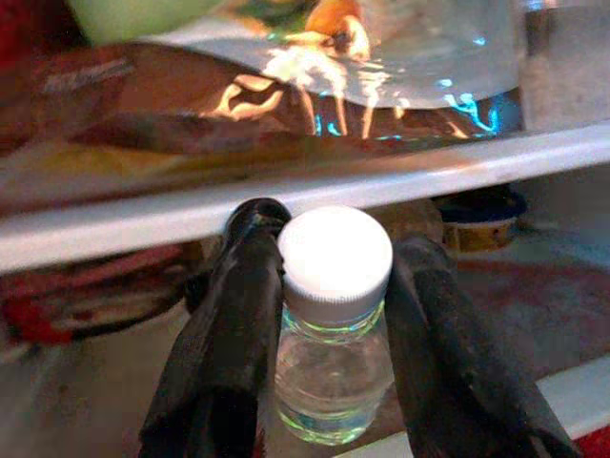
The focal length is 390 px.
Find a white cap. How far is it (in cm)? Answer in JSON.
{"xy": [335, 248], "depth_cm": 8.7}
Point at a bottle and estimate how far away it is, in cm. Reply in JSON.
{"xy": [334, 369], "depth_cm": 11.7}
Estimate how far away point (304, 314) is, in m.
0.087
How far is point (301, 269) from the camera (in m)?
0.084
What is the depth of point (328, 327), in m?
0.090
